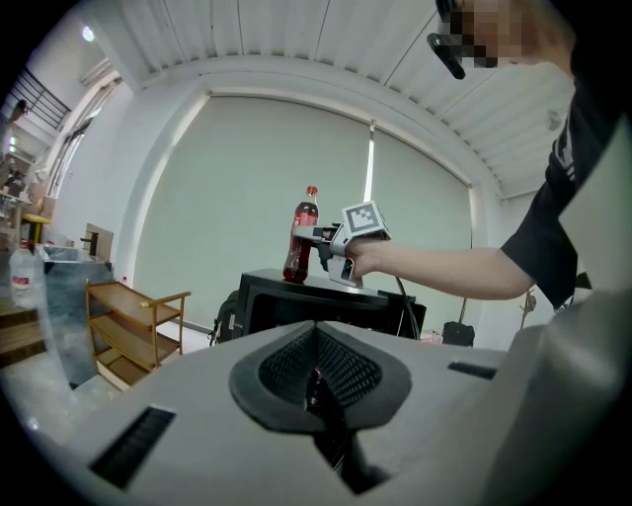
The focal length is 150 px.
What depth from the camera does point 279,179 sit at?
3.550ft

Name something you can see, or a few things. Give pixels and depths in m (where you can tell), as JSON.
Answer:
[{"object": "wooden shelf rack", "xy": [129, 325]}, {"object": "cola bottle", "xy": [302, 237], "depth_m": 0.326}, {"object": "black mini fridge", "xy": [295, 306], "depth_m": 0.601}]

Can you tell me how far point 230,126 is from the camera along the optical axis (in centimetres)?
101.5

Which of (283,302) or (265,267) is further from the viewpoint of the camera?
(265,267)

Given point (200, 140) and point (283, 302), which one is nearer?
point (283, 302)

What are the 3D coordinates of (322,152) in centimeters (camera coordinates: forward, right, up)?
(116.4, 5.0, 86.3)

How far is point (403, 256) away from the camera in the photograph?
0.779ft

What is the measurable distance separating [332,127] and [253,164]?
845mm

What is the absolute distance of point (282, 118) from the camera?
1.12 m

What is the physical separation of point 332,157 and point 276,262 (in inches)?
39.64

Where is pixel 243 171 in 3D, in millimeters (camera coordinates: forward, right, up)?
(1027, -579, 632)

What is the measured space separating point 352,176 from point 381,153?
49.2 centimetres

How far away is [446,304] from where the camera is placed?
4.484 ft

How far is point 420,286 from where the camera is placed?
127.5 cm

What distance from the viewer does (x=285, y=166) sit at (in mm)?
1097

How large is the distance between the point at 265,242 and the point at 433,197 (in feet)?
5.96

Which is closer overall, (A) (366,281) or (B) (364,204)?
(B) (364,204)

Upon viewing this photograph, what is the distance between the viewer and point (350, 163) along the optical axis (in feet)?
3.96
